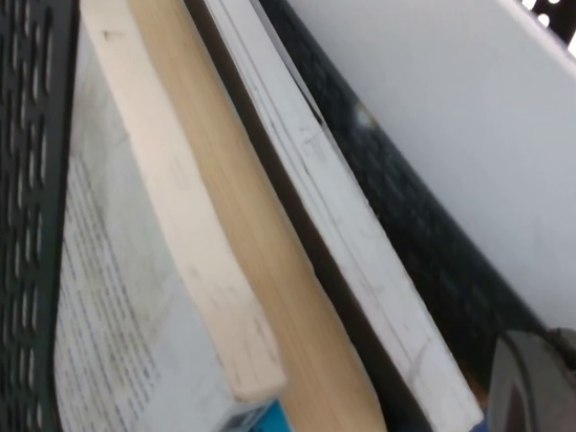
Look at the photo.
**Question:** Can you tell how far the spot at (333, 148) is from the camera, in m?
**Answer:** 0.170 m

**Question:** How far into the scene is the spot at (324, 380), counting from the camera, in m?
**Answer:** 0.137 m

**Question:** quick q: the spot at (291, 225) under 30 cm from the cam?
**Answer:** yep

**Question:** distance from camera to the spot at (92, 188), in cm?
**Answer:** 17.8 cm

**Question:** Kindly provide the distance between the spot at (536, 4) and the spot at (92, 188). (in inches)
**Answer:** 10.4 in

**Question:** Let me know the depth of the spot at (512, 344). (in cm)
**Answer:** 10.7 cm

